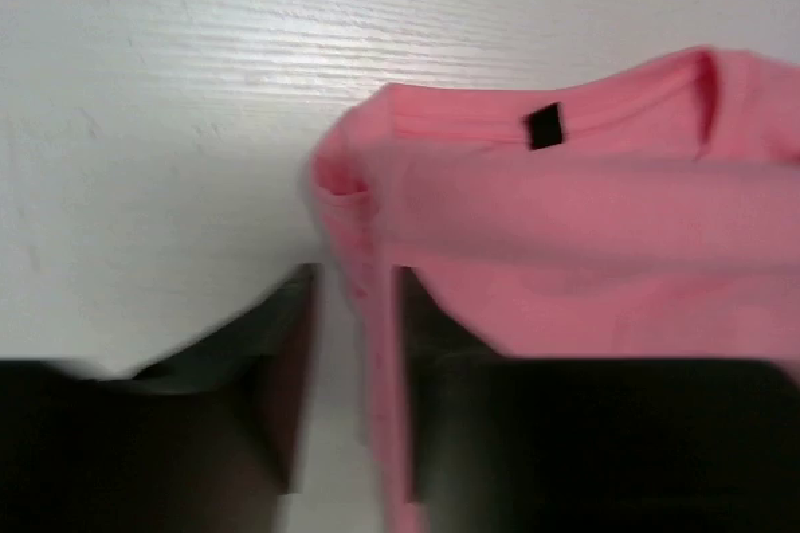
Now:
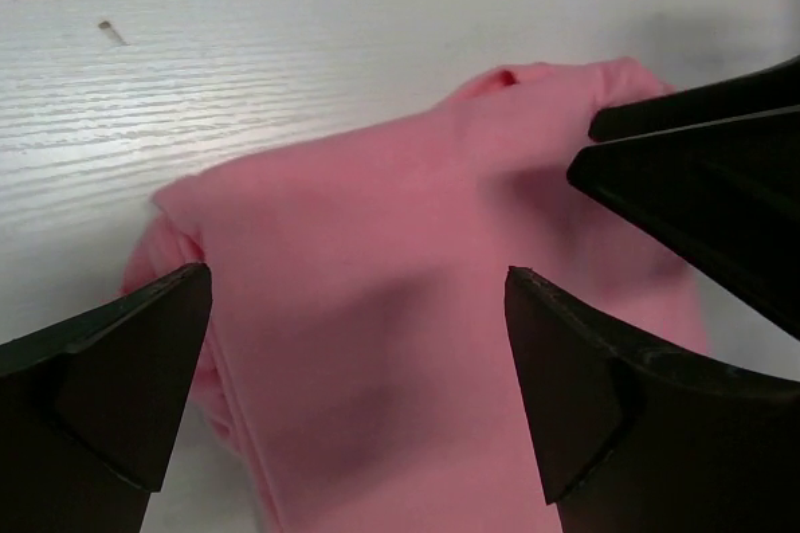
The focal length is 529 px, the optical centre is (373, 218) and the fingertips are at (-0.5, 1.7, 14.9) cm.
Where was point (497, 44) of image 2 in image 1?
[706, 24]
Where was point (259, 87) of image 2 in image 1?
[476, 11]
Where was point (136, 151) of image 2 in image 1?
[363, 39]
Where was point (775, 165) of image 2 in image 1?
out of view
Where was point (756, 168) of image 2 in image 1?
out of view
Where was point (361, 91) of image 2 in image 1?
[564, 36]
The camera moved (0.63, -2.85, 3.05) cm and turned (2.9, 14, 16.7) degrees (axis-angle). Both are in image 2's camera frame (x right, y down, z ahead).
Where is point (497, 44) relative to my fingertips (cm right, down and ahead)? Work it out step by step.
Same point in image 1: (706, 24)
Lens distortion: too large to triangulate
Depth by eye ≈ 23.7 cm
Right of the camera = (x - centre x) × depth / focal length = (497 - 373) × 23.7 / 529 = 5.6 cm
Down from the camera = (y - centre y) × depth / focal length = (44 - 218) × 23.7 / 529 = -7.8 cm
Offset = (right, down, depth) - fingertips = (5.6, -7.8, 23.7) - (-0.5, 1.7, 14.9) = (6.1, -9.5, 8.8) cm
Between the fingers? no
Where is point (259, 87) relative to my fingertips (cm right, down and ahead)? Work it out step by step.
Same point in image 1: (476, 11)
Lens distortion: small
Without the rotation = (476, 11) rotated by (-2.9, -14, -16.7) degrees = (288, 40)
Disparity in y = 40 - 87 = -47 px
Pixels from centre = 40 - 218 = -178 px
Depth = (focal length × move down - pixels from centre × move ahead) / disparity = (529 × (-2.85) - (-178) × 3.05) / (-47) = (-1507.65 - (-542.9)) / (-47) = -964.75 / (-47) = 20.5 cm
Right of the camera = (x - centre x) × depth / focal length = (259 - 373) × 20.5 / 529 = -4.4 cm
Down from the camera = (y - centre y) × depth / focal length = (87 - 218) × 20.5 / 529 = -5.1 cm
Offset = (right, down, depth) - fingertips = (-4.4, -5.1, 20.5) - (-0.5, 1.7, 14.9) = (-3.9, -6.8, 5.6) cm
Between the fingers? no
